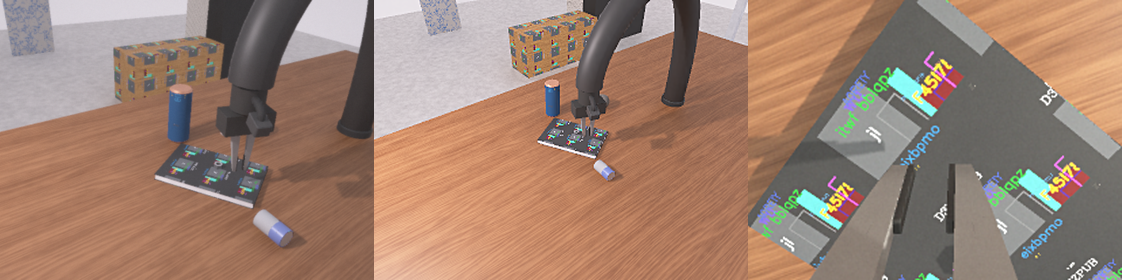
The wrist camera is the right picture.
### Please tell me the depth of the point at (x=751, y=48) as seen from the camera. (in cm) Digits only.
17.0

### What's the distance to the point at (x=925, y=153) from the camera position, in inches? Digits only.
6.6

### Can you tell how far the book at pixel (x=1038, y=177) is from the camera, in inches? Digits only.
6.6

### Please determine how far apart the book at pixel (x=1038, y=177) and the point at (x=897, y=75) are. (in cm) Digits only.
7.7

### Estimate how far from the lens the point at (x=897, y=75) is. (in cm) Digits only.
15.5

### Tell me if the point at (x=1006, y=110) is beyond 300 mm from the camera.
no

